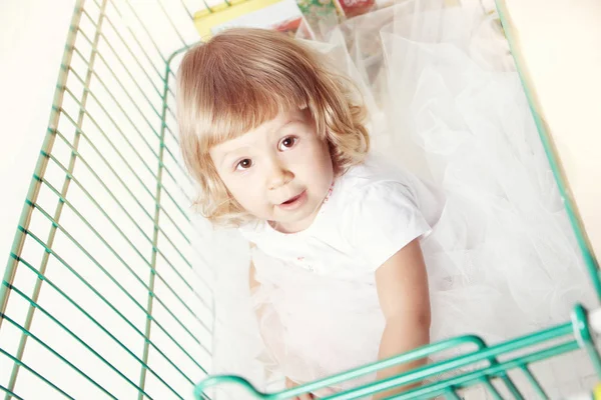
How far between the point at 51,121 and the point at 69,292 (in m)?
0.59

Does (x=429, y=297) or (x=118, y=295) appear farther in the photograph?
(x=118, y=295)

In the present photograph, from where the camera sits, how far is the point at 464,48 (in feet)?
3.99

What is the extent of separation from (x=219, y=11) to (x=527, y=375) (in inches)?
43.0

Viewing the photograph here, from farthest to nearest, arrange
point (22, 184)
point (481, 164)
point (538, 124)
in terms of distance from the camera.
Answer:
1. point (22, 184)
2. point (481, 164)
3. point (538, 124)

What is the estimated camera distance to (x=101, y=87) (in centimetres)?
171

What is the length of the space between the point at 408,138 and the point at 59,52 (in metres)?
0.94

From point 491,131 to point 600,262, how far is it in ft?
1.54

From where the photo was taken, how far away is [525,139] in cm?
106

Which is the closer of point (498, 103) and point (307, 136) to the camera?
point (307, 136)

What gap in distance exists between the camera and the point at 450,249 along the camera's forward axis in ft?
3.50

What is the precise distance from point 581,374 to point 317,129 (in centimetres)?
48

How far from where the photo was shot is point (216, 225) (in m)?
1.18

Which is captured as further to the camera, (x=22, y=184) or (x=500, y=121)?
(x=22, y=184)

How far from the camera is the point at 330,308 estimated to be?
44.2 inches

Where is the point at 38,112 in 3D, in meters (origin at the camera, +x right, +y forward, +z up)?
(-0.62, 1.56, 0.21)

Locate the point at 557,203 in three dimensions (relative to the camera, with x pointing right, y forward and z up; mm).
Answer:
(390, 998, -5)

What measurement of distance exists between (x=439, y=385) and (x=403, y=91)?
0.83m

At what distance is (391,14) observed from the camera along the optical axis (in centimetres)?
136

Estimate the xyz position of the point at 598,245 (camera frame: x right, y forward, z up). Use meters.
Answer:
(0.30, 0.67, -0.05)

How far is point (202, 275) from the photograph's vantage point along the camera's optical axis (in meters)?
1.38

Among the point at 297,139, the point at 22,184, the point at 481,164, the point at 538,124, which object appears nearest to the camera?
the point at 538,124

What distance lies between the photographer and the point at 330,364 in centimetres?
109
